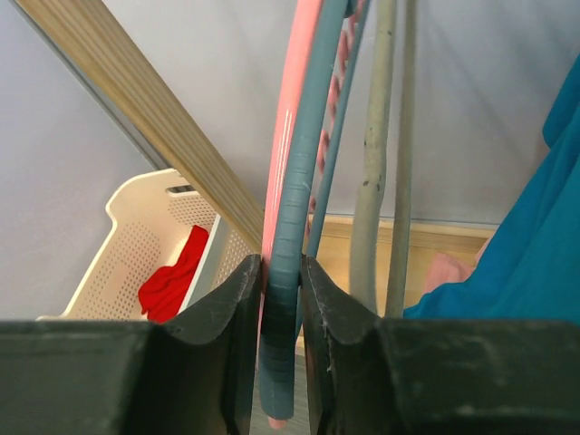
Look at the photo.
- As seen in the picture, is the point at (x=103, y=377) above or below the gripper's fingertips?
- below
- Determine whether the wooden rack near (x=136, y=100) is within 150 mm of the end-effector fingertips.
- no
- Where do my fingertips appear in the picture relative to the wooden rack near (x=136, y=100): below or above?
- below
